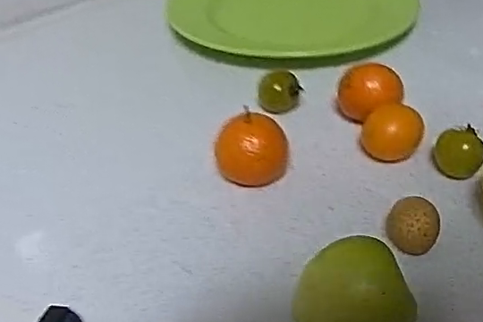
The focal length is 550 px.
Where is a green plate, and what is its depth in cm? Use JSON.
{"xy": [263, 5], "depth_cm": 49.5}
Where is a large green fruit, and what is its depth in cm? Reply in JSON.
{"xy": [352, 308], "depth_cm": 20.0}
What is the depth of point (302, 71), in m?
0.410
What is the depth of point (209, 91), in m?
0.394
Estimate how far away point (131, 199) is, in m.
0.307
